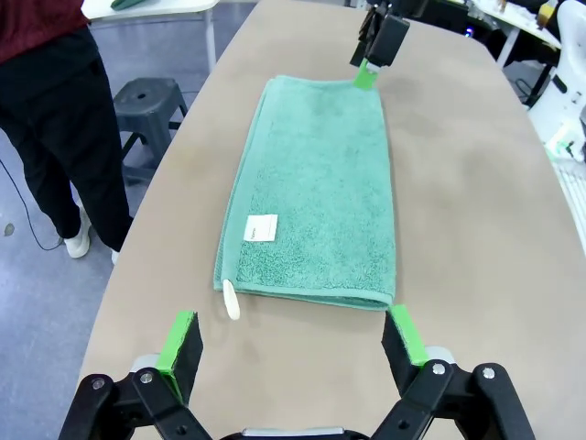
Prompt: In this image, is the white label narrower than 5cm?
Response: yes

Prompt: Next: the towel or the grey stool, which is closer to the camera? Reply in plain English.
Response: Of the towel and the grey stool, the one in front from the camera's view is the towel.

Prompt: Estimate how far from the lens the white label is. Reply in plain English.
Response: The camera is separated from the white label by 32.9cm.

